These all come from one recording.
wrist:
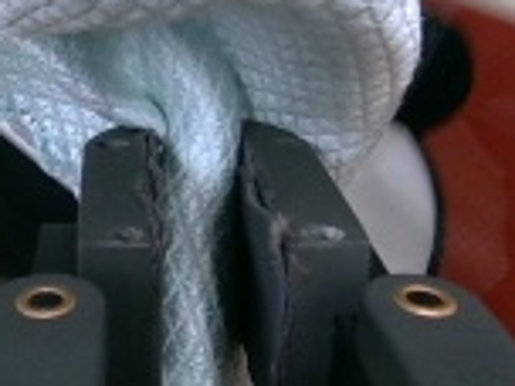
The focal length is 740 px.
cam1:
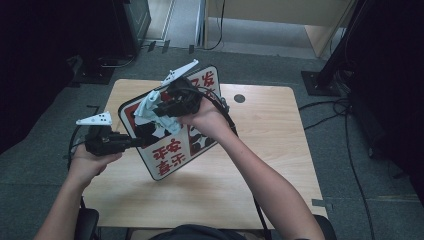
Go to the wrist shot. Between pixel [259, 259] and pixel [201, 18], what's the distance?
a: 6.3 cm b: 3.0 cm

b

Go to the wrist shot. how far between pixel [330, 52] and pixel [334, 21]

0.6 cm

